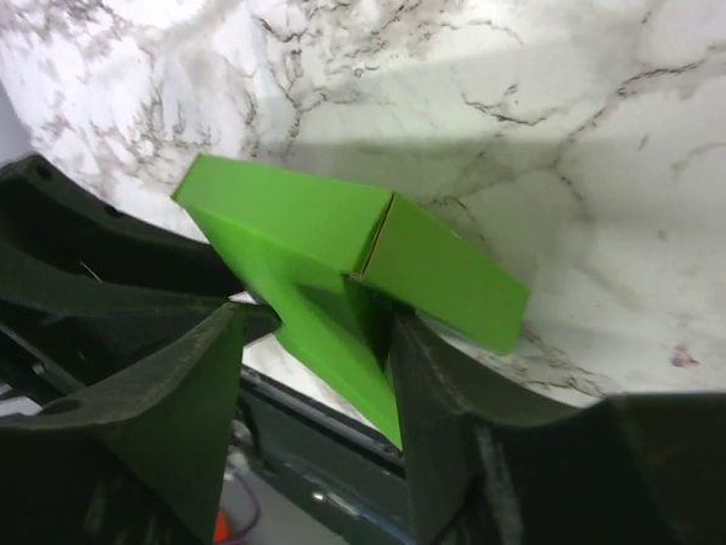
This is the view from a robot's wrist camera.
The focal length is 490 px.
**Question:** How far are the tips of the gripper jaws from the green box @ (322, 245)? I need it in centimetres. Format: JSON
**Answer:** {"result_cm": 2.5}

